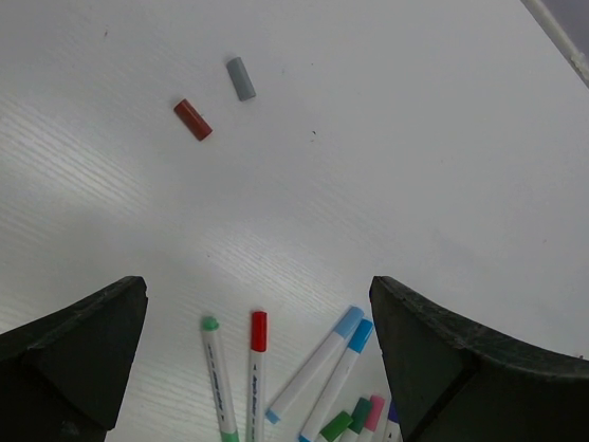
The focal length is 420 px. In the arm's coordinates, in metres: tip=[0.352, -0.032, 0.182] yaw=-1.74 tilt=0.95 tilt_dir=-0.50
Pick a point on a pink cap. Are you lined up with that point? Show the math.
Pink cap: pixel (378, 402)
Going straight down, the gripper lands at: (171, 258)
Error right in the picture ≈ 0.188 m
Error up in the picture ≈ -0.139 m
Picture right, in the arm's axes = (cos(yaw), sin(yaw)) = (cos(-1.74), sin(-1.74)) = (-0.168, -0.986)
Picture up, in the arm's axes = (-sin(yaw), cos(yaw)) = (0.986, -0.168)
Move = error right * picture right + error up * picture up = 0.188 * (-0.168, -0.986) + (-0.139) * (0.986, -0.168) = (-0.169, -0.162) m
Goal = tip + move = (0.352, -0.032) + (-0.169, -0.162) = (0.183, -0.194) m
Distance to move = sqrt((-0.169)^2 + (-0.162)^2) = 0.234 m
Lined up (within 0.02 m)? 0.234 >= 0.02, so no
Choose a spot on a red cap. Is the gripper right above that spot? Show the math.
Red cap: pixel (257, 344)
Going straight down, the gripper lands at: (171, 258)
Error right in the picture ≈ 0.067 m
Error up in the picture ≈ -0.070 m
Picture right, in the arm's axes = (cos(yaw), sin(yaw)) = (cos(-1.74), sin(-1.74)) = (-0.168, -0.986)
Picture up, in the arm's axes = (-sin(yaw), cos(yaw)) = (0.986, -0.168)
Move = error right * picture right + error up * picture up = 0.067 * (-0.168, -0.986) + (-0.070) * (0.986, -0.168) = (-0.080, -0.054) m
Goal = tip + move = (0.352, -0.032) + (-0.080, -0.054) = (0.272, -0.086) m
Distance to move = sqrt((-0.080)^2 + (-0.054)^2) = 0.097 m
Lined up (within 0.02 m)? 0.097 >= 0.02, so no
